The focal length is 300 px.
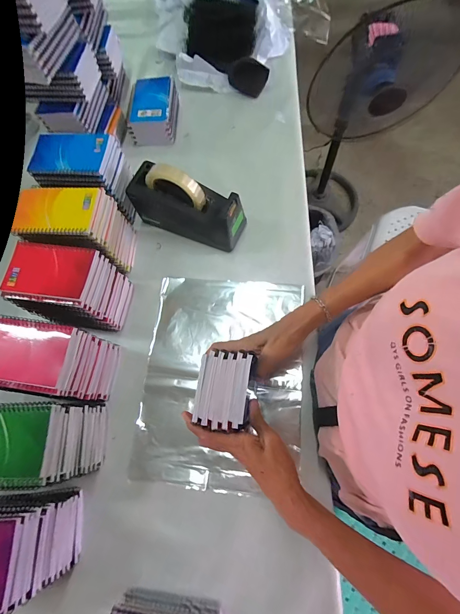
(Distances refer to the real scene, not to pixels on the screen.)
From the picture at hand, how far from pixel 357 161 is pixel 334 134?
52.5 cm

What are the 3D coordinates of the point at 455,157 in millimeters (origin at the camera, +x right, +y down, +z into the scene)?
(1055, -698, 1402)

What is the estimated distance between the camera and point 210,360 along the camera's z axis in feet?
1.222

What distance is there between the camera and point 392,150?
1.394 meters

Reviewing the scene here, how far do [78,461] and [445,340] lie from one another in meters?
0.445

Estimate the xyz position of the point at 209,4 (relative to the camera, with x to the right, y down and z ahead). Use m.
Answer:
(-0.049, -0.722, 0.717)

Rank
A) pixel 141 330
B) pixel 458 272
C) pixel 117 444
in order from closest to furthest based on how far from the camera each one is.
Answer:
pixel 458 272 → pixel 117 444 → pixel 141 330

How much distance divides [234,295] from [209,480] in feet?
0.954

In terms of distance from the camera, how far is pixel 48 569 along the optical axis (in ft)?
1.206

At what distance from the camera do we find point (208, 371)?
0.370m

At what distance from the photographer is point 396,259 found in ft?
1.211

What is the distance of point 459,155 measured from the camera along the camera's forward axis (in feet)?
4.612

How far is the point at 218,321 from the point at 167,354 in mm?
103

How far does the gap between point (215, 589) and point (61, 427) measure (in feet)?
0.958

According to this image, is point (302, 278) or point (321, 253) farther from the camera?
point (321, 253)

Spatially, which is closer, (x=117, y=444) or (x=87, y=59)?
(x=117, y=444)

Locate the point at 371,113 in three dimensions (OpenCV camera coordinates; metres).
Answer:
(0.403, -0.550, 0.853)

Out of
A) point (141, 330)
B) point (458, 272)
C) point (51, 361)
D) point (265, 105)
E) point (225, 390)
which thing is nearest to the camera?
point (458, 272)

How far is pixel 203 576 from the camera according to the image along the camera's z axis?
1.307 feet

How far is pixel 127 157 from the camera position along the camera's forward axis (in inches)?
25.78

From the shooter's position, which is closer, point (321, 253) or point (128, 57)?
point (128, 57)

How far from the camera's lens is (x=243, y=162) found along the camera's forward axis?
65.0 cm
